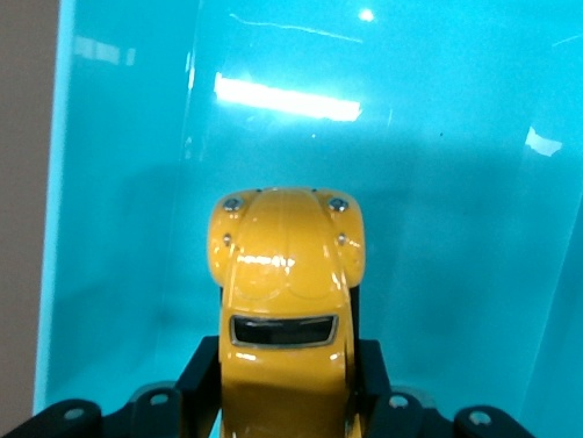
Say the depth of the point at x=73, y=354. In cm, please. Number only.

19.2

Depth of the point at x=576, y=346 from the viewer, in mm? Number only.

225

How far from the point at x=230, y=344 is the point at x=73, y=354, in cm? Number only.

9.8

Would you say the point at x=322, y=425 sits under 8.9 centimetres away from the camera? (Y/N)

N

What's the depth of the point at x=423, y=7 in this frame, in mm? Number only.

228

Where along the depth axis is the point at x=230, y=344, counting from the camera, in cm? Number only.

13.0

